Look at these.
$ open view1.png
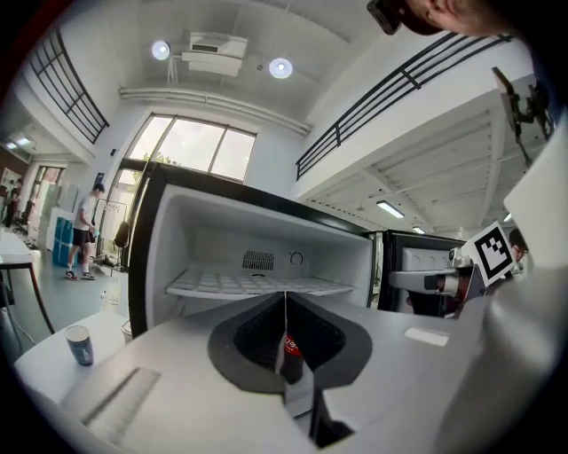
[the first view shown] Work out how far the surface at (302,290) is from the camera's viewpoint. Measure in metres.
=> Its depth is about 0.24m.
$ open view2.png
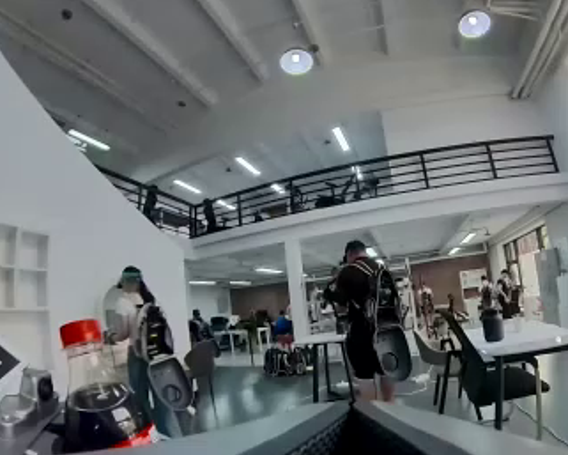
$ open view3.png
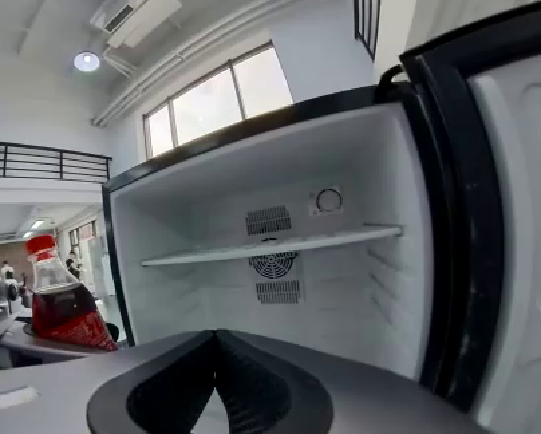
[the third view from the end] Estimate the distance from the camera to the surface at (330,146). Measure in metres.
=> Approximately 2.24m.
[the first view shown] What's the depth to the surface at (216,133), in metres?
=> I'd estimate 2.98m.
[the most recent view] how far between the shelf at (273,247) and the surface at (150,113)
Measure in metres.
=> Best guess: 5.34m.
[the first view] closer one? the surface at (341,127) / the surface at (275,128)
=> The surface at (341,127) is nearer.
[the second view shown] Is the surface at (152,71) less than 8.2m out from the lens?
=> yes
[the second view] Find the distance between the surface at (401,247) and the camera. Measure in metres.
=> 5.50m or so.
